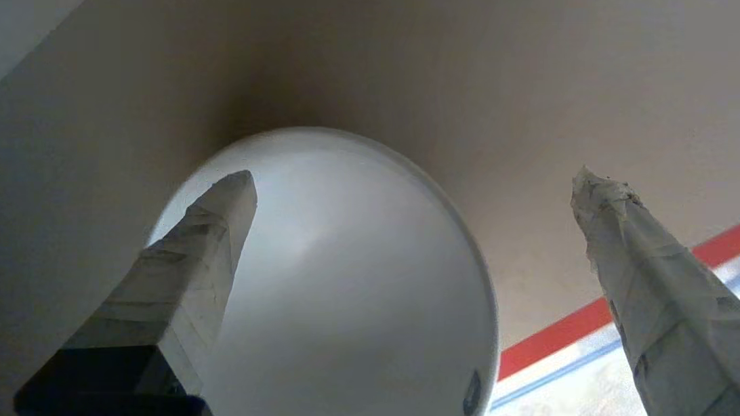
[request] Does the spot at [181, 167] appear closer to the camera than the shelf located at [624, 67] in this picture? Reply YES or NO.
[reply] NO
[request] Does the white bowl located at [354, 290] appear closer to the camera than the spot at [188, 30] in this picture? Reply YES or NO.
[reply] YES
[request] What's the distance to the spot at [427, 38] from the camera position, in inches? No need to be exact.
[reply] 7in
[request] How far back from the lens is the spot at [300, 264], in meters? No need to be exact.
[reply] 0.16m
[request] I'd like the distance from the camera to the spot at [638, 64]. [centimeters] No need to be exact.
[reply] 16cm
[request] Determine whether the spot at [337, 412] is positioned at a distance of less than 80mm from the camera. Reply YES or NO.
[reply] NO
